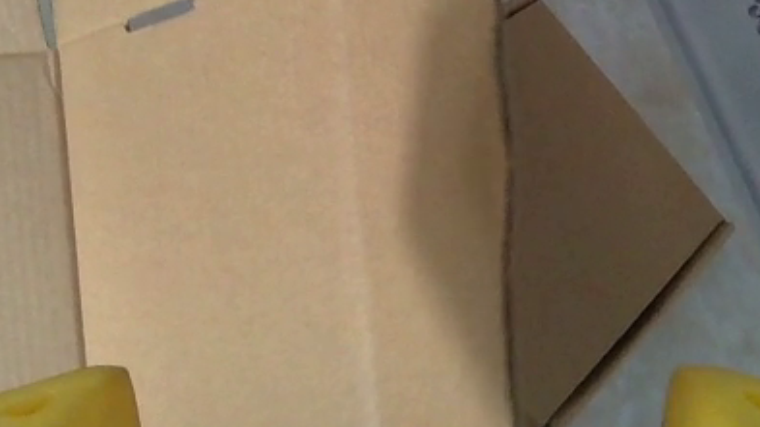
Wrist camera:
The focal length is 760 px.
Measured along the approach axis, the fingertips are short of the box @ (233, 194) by 0.08 m.
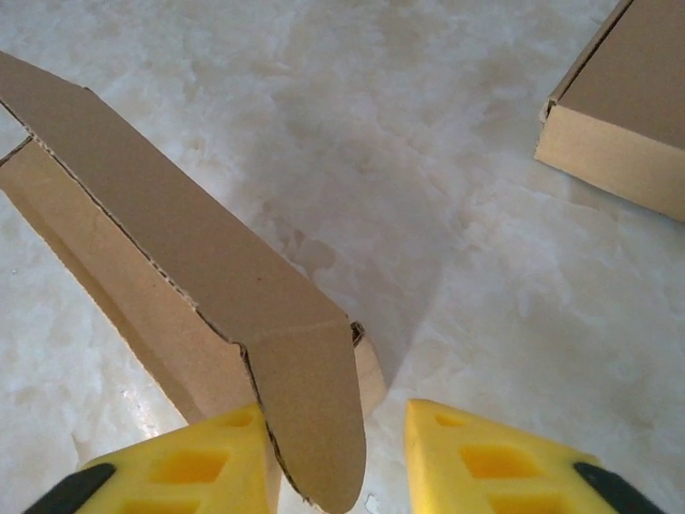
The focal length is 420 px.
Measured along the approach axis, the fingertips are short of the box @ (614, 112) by 0.19 m.
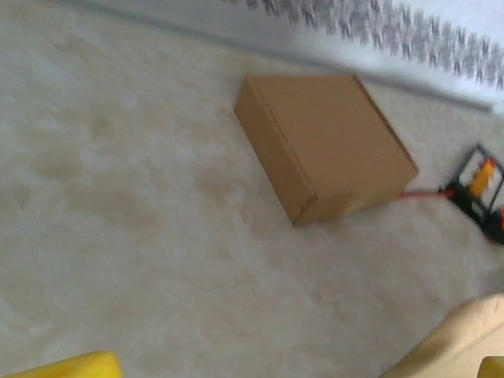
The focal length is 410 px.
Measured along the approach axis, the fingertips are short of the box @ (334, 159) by 0.33 m.
